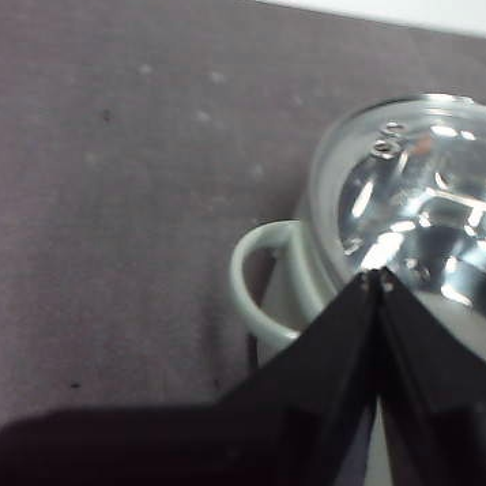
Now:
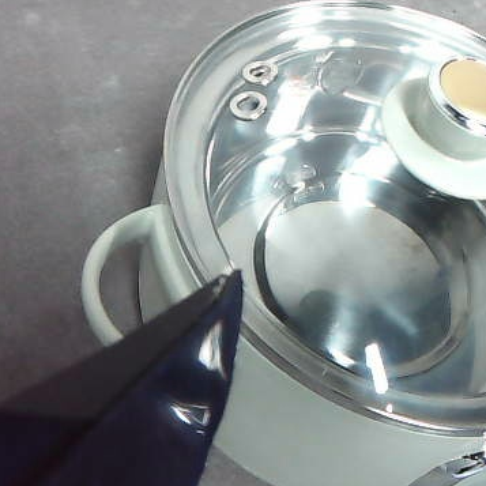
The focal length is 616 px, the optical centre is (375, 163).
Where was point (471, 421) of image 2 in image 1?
out of view
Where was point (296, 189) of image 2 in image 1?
[407, 263]
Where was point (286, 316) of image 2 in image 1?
hidden
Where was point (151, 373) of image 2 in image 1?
on the gripper
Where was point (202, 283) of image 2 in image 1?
[329, 276]
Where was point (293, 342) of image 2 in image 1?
hidden
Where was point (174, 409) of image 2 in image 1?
on the gripper
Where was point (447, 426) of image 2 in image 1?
out of view
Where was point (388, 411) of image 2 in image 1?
out of view
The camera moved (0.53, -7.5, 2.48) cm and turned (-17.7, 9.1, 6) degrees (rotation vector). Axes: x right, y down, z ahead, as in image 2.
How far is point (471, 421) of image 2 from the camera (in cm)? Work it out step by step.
In image 1: out of view, so can't triangulate
Depth ≈ 23.0 cm
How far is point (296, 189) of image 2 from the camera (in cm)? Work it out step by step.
In image 1: (407, 263)
Lens distortion: small
Without the rotation = (407, 263) rotated by (17.7, -9.1, -6) degrees = (309, 72)
Shift in y = 72 − 189 = -117 px
Pixels from centre = 72 − 163 = -91 px
Depth = (focal length × move down − pixels from centre × move ahead) / shift = (616 × (-7.5) − (-91) × 2.48) / (-117) = (-4620 − (-225.68)) / (-117) = -4394.32 / (-117) = 37.6 cm
